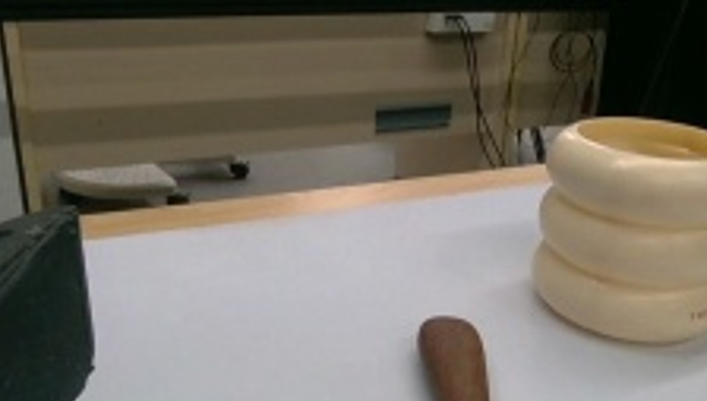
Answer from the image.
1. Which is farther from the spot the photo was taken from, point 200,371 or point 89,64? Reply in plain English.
Point 89,64, I'd say.
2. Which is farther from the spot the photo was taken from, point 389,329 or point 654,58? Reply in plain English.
Point 654,58, I'd say.
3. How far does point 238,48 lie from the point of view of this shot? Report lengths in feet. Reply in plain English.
Maybe 4.9 feet.
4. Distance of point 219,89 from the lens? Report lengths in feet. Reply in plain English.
Maybe 5.0 feet.
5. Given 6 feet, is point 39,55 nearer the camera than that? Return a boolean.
True
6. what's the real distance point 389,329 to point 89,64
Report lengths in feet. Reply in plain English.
Estimated: 4.0 feet.
